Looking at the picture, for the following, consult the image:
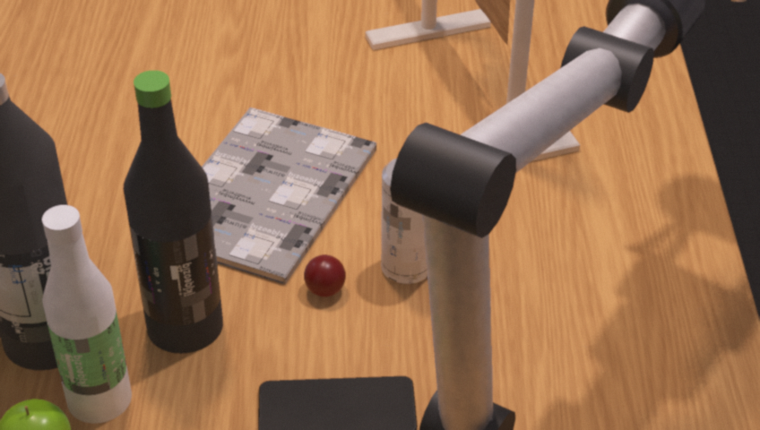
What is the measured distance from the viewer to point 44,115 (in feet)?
5.082

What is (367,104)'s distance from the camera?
1568mm

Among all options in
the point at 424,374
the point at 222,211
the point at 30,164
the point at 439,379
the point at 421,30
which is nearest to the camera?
the point at 439,379

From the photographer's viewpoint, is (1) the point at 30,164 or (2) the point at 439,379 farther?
(1) the point at 30,164

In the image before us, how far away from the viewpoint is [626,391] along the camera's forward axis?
1244mm

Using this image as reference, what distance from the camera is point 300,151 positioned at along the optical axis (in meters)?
1.485

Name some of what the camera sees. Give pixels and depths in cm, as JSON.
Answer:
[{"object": "bottle", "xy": [83, 323], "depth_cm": 112.3}]

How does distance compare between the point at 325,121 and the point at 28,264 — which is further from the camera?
the point at 325,121

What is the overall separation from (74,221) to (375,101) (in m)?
0.573

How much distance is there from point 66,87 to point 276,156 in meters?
0.298

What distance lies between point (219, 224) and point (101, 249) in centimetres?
12.6

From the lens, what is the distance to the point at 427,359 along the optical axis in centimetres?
127.2

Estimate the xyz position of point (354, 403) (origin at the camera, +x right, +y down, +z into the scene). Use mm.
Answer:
(-24, 176, 1220)

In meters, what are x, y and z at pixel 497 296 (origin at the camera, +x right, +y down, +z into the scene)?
(0.120, 0.083, 1.334)

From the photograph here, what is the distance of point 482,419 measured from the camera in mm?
1007

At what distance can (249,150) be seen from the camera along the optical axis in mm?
1487

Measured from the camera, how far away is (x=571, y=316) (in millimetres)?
1315

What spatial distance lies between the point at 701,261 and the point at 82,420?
64.9 cm
